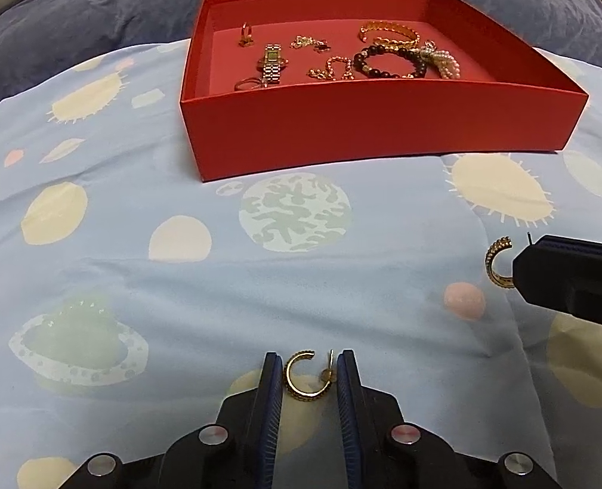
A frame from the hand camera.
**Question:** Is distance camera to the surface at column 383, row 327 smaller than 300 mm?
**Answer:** Yes

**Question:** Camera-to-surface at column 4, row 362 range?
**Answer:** Around 120 mm

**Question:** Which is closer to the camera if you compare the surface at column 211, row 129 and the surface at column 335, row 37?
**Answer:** The surface at column 211, row 129

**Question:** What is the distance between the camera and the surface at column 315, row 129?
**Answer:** Around 172 mm

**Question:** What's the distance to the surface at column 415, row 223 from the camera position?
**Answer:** Around 167 mm

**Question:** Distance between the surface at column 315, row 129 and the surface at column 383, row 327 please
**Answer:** Around 98 mm

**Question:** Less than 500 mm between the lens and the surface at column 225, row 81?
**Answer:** Yes

